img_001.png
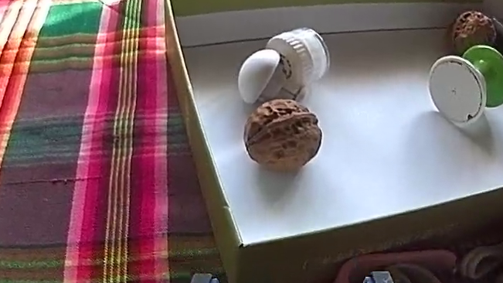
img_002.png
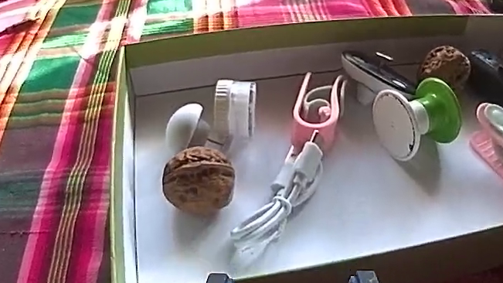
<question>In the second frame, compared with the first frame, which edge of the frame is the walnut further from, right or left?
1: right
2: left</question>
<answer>1</answer>
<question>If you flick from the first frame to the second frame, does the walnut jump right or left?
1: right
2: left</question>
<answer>2</answer>
